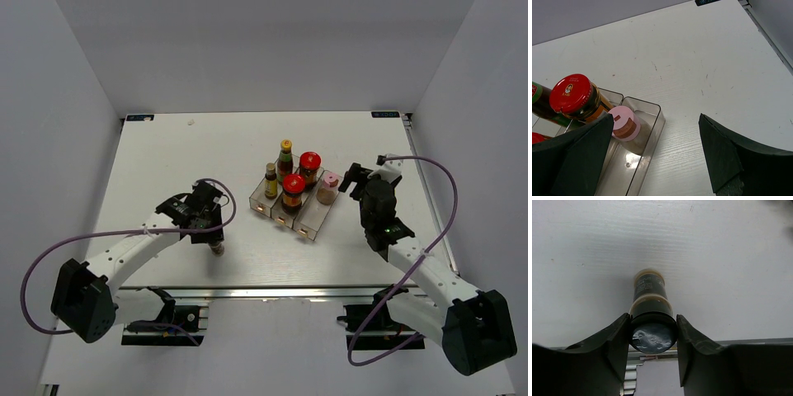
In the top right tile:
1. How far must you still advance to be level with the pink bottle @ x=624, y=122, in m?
0.036
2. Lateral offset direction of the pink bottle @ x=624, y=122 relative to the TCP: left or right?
left
